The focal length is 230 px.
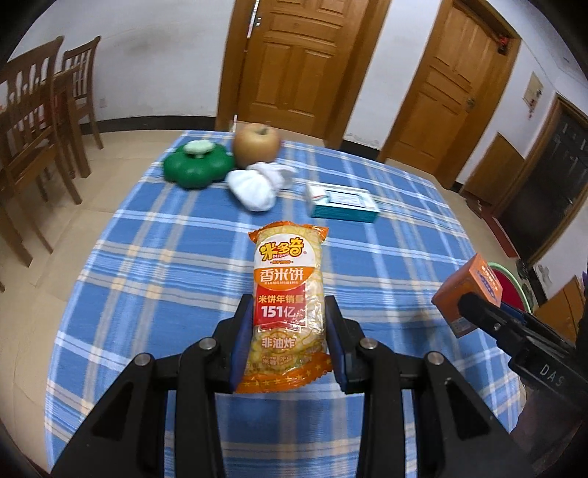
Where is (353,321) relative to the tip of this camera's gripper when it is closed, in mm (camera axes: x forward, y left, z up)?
(-37, -28, 0)

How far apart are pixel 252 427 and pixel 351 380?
0.102 m

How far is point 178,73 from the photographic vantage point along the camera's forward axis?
1.119 meters

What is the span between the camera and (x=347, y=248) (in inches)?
9.51

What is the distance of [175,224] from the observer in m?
0.211

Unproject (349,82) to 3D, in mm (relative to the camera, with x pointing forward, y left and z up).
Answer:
(1300, -420, 1166)

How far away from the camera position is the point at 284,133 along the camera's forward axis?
1728 millimetres

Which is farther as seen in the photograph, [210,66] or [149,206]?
[210,66]

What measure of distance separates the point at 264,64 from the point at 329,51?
1.685 feet

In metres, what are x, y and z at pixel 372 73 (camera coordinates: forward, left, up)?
(1.178, -0.563, 1.185)

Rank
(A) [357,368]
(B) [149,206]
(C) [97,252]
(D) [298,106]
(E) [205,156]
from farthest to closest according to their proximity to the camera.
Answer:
(D) [298,106] > (E) [205,156] > (B) [149,206] > (C) [97,252] > (A) [357,368]

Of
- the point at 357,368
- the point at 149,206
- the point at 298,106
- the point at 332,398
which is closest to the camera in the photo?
the point at 357,368

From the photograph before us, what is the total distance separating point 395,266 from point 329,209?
0.334ft

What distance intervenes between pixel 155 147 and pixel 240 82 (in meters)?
0.853

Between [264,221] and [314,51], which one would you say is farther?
[314,51]

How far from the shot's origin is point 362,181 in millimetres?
351

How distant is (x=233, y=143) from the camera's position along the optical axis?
0.267 metres

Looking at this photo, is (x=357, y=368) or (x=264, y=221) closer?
(x=357, y=368)

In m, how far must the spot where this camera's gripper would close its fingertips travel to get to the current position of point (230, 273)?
0.080

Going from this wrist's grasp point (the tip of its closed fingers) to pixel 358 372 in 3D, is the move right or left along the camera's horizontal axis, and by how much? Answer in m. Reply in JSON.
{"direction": "right", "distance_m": 0.024}

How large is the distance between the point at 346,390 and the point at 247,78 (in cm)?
197.9

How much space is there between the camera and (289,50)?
125.5 cm

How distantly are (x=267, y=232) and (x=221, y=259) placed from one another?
0.081 meters

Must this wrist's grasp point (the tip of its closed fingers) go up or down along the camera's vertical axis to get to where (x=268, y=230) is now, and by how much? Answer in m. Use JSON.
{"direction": "up", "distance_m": 0.043}

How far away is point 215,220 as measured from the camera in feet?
0.742

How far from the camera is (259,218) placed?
242 mm

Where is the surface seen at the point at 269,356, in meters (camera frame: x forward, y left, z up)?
(0.095, 0.010, -0.053)
